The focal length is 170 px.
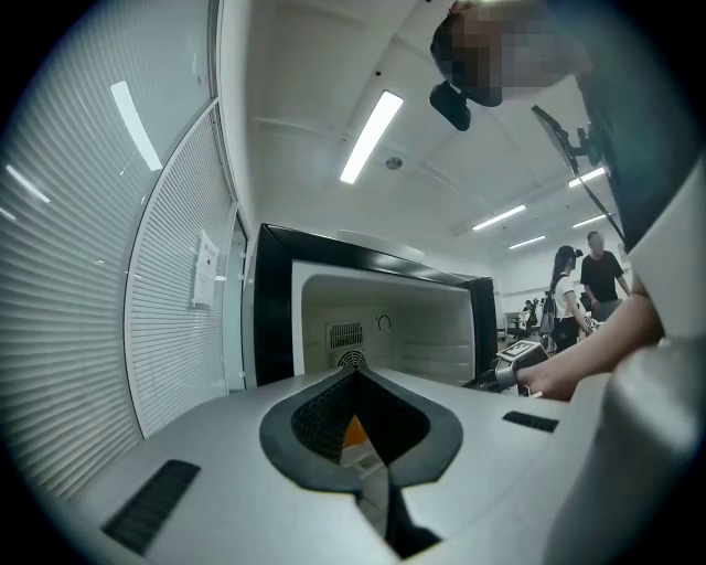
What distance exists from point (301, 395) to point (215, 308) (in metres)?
1.55

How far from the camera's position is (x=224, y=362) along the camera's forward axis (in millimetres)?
1186

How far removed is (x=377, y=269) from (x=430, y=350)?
0.34 m

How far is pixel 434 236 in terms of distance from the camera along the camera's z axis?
3.81 metres

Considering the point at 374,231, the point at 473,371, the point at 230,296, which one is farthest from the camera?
the point at 374,231

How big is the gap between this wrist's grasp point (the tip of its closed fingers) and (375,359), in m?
0.32

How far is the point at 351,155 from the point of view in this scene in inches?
62.37

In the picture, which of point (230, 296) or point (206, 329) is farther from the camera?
point (230, 296)

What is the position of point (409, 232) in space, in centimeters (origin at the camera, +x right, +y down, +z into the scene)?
(123.5, -116.2, 347.6)

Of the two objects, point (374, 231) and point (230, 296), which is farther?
point (374, 231)

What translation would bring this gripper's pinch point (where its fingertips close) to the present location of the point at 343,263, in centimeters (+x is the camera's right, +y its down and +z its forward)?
(-1.6, -7.0, 1.7)

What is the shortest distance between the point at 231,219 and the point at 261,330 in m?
1.85

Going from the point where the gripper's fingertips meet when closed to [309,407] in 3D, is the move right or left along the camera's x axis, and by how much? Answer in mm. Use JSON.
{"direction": "left", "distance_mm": 28}

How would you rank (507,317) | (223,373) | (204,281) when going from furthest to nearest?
(507,317), (223,373), (204,281)

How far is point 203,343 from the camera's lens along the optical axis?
2.884 ft

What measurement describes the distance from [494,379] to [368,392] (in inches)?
11.02

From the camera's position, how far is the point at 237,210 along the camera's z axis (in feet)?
4.90

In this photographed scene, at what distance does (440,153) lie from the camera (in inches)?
81.90

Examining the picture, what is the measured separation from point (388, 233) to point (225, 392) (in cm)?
347.4

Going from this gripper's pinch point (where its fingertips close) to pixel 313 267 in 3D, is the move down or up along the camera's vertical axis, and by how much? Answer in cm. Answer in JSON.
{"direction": "up", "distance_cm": 6.5}

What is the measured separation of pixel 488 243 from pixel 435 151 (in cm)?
383.8

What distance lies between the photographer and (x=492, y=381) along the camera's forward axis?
0.21m

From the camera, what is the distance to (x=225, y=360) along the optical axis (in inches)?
47.61

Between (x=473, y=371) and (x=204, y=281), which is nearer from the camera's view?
(x=473, y=371)

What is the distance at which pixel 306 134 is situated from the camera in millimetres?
1717

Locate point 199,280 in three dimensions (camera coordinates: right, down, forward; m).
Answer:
(-1.003, -0.027, 0.854)

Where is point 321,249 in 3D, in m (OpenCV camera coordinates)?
(-0.023, -0.025, 0.116)
